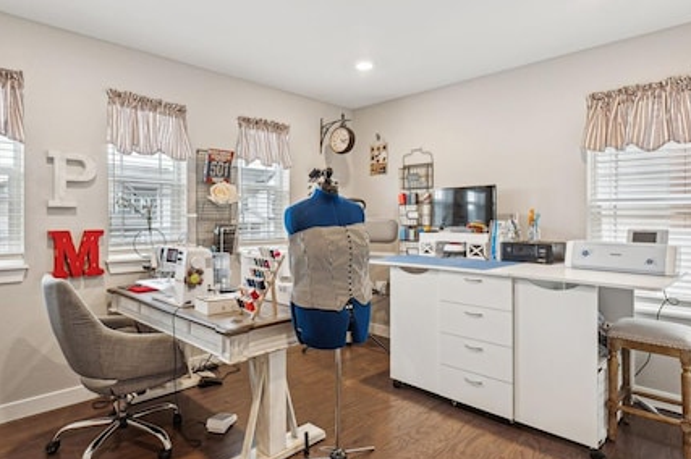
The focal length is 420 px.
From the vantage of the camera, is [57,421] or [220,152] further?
[220,152]

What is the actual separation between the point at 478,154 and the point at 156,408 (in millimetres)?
3371

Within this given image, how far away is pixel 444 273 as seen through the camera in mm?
3017

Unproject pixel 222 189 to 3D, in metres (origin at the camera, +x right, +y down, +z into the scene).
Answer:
(-1.07, -0.34, 3.52)

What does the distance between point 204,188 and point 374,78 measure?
1882 millimetres

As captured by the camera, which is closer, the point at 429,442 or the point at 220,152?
the point at 429,442

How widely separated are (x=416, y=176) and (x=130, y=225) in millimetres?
2816

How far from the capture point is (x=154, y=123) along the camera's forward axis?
3167mm

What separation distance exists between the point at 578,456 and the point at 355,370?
5.56 feet

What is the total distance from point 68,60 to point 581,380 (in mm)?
3822

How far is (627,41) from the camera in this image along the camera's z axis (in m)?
3.23

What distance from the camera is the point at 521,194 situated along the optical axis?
3.76 meters

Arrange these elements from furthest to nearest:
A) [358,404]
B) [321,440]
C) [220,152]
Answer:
[220,152] → [358,404] → [321,440]

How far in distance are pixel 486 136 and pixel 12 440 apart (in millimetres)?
4186

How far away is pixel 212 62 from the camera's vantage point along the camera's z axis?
3.40 m

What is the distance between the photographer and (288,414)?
8.21ft

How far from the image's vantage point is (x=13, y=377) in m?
2.53

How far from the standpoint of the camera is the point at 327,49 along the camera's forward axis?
128 inches

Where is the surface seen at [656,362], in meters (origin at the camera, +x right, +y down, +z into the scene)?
(2.12, 0.92, 3.11)

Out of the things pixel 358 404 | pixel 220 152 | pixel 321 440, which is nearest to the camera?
pixel 321 440

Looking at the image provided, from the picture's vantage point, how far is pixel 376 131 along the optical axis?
4822mm

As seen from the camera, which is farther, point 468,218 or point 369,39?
point 468,218

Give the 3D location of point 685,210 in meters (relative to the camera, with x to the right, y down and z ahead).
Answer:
(2.28, -0.13, 3.08)
